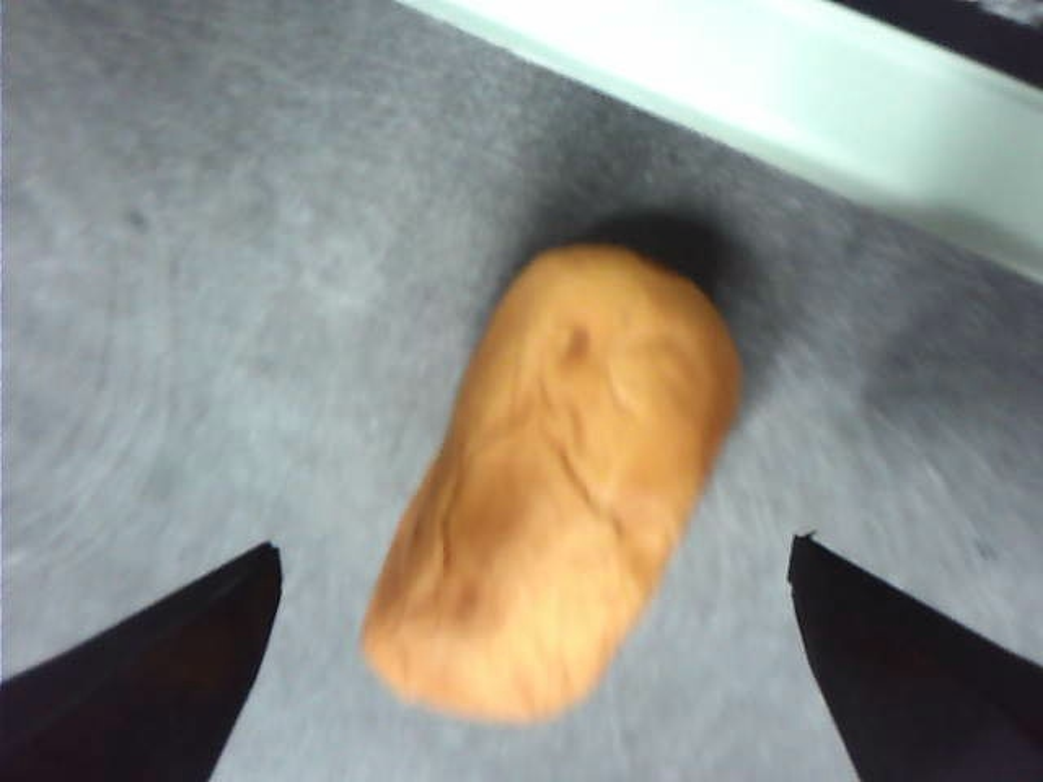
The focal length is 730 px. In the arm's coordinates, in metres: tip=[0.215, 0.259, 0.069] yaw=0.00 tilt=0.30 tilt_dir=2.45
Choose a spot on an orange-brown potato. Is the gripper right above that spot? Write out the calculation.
Orange-brown potato: at (558, 476)
Spot straight below the gripper: (540, 565)
Error right in the image ≈ 0.003 m
Error up in the image ≈ 0.017 m
Image right, in the arm's axes = (cos(yaw), sin(yaw)) = (cos(0.00), sin(0.00)) = (1.000, 0.000)
Image up, in the arm's axes = (-sin(yaw), cos(yaw)) = (0.000, 1.000)
Move = error right × image right + error up × image up = 0.003 × (1.000, 0.000) + 0.017 × (0.000, 1.000) = (0.003, 0.017) m
Target = tip + move = (0.215, 0.259) + (0.003, 0.017) = (0.218, 0.276) m
Length of the move = √(0.003² + 0.017²) = 0.017 m
Lined up (within 0.02 m)? 0.017 < 0.02, so yes
